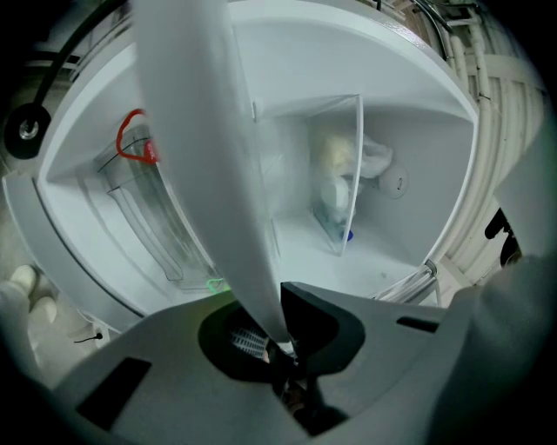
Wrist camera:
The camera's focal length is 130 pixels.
Prompt: Distance of the point at (175,275) from the lens? [cm] A rough figure will do. Return JSON.
Response: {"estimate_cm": 28}

Prompt: Which one is less deep in the scene, the point at (295,156) or the point at (365,268)? Return JSON.
Response: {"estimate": "point at (365,268)"}

Prompt: Please estimate how far the point at (338,186) lies from the point at (175,275). [cm] A rough figure will do. Return JSON.
Response: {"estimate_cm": 51}

Prompt: Straight-line distance, the point at (361,121) to the point at (295,156)? [cm] A rough figure will do. Return JSON.
Response: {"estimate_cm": 30}

